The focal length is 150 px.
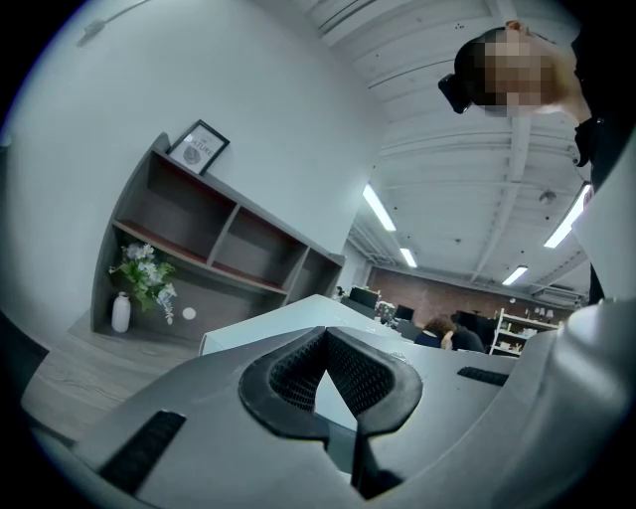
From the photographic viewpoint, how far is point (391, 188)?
86.42 inches

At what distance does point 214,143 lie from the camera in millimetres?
401

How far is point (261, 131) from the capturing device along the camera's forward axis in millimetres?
518

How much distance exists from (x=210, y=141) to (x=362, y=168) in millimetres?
963

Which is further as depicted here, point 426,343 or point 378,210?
point 378,210

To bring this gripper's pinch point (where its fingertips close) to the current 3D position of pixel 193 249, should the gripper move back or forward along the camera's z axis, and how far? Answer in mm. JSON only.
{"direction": "forward", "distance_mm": 329}

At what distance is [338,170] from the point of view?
33.42 inches

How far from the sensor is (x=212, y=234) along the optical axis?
0.47 m

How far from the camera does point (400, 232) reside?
3304mm

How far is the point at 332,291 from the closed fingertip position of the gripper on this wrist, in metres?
0.68

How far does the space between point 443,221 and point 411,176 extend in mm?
1158

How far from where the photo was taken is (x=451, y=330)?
4.958 feet

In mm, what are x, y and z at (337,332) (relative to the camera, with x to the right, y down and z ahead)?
(12, 56, 99)

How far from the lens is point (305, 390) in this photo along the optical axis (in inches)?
3.13

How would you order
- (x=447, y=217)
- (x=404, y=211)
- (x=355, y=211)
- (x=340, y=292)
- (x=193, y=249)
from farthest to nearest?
(x=340, y=292), (x=404, y=211), (x=447, y=217), (x=355, y=211), (x=193, y=249)

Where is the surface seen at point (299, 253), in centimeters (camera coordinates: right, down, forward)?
(-9.1, -0.4, 63.4)

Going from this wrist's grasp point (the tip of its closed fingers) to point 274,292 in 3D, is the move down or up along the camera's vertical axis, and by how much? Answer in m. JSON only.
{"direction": "down", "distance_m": 0.116}

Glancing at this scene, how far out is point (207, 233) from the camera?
1.517 feet

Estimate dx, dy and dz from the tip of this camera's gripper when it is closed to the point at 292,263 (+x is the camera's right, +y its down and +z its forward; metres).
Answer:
(-0.129, -0.011, 0.527)

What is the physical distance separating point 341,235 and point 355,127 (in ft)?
2.67

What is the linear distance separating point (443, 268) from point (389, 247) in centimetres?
196.6

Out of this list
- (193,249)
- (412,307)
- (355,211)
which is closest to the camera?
(193,249)

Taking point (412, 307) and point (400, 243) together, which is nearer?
point (400, 243)

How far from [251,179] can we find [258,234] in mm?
227

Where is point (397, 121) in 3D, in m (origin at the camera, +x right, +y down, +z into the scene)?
(0.801, -1.397, 1.178)

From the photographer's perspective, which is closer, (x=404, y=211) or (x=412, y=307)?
(x=404, y=211)

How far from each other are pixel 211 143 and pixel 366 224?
360.7 centimetres
